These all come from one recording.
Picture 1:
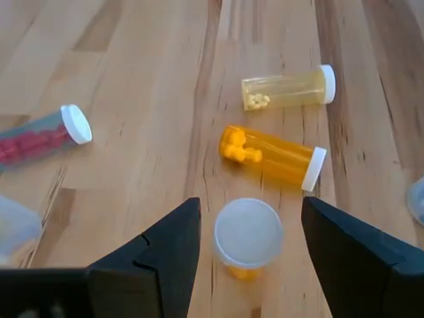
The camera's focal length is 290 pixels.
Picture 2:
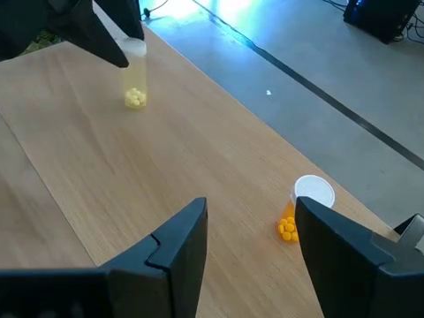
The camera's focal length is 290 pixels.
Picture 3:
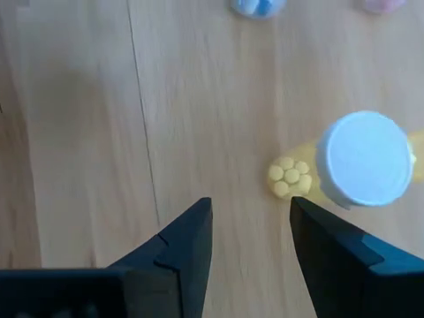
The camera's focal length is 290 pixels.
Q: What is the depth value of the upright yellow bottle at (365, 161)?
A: 7.5 cm
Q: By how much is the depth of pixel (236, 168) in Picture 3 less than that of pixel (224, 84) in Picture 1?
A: 8.8 cm
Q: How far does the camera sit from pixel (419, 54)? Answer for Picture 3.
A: 14.8 cm
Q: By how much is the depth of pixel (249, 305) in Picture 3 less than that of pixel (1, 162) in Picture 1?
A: 6.5 cm
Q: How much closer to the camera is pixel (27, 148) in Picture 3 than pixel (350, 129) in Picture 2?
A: 132.6 cm
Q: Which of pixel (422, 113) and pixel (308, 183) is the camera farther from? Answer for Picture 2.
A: pixel (422, 113)
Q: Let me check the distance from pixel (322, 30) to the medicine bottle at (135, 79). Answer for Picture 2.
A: 232.1 cm
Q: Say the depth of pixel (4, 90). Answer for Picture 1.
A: 23.6 cm
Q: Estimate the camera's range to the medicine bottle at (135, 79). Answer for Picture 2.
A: 27.0 cm
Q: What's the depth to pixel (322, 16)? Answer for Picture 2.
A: 230.5 cm
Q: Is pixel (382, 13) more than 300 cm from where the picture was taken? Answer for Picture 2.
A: no
